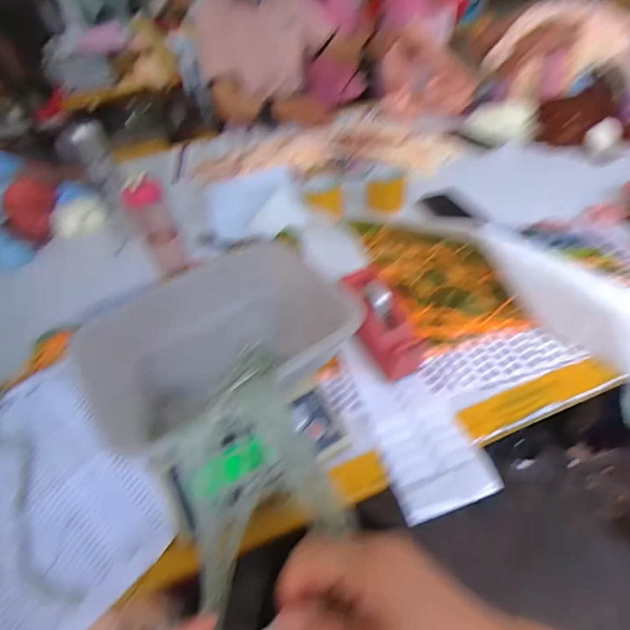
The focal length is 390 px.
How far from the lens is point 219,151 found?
1.14 meters

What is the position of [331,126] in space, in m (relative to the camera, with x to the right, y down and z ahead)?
(0.048, -0.527, 1.098)

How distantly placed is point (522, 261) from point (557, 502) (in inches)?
32.56

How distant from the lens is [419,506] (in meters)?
0.41

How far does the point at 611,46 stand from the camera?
100.1 centimetres

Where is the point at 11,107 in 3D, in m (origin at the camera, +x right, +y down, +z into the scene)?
(-1.379, -0.945, 1.784)

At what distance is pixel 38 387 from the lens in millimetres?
493

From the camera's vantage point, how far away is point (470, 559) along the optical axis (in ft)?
3.00

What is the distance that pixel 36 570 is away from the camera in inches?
15.55

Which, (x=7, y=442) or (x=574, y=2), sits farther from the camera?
(x=574, y=2)

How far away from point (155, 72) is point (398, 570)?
2.23m

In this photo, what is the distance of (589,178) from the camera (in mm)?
936

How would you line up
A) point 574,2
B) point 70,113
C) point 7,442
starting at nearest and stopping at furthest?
point 7,442, point 574,2, point 70,113

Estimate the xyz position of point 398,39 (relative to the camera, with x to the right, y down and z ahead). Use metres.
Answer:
(0.235, -0.776, 1.107)

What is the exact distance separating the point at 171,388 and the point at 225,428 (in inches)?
5.34

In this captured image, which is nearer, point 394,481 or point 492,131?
point 394,481

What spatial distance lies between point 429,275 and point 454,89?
3.082 ft

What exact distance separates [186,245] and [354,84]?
1.06 meters

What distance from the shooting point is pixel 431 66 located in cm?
119.0

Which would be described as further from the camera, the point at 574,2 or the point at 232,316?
the point at 574,2

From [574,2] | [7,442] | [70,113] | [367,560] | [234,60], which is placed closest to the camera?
[367,560]

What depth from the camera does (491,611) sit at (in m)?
0.22

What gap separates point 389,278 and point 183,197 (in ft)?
2.11
